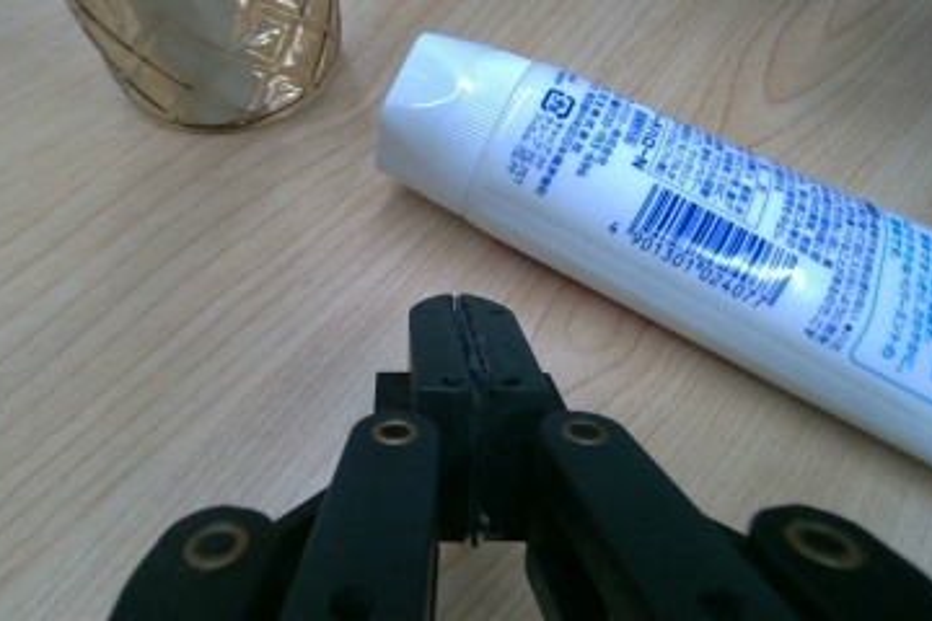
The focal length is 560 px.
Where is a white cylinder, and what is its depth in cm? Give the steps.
Pixel: (772, 265)
Opposite edges: (649, 314), (735, 149)
Apparent span = sqrt((735 - 649)^2 + (314 - 149)^2) = 186 px
Real span ≈ 3.9 cm
Distance = focal length * real span / apparent span = 560 * 3.9 / 186 = 11.7 cm
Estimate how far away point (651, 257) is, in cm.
11.6
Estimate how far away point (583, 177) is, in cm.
11.4
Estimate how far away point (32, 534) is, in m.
0.116
